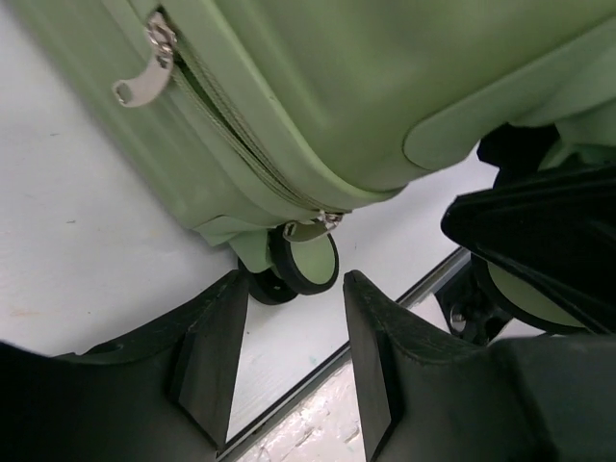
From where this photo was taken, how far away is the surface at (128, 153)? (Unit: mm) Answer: about 212 millimeters
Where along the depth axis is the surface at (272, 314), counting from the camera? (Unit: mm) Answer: about 282 millimeters
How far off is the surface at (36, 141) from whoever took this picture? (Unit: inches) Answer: about 8.1 inches
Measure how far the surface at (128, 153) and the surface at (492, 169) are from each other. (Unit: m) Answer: about 0.548 meters
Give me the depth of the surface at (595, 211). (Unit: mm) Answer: about 93 millimeters
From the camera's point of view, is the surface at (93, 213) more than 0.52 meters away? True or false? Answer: false
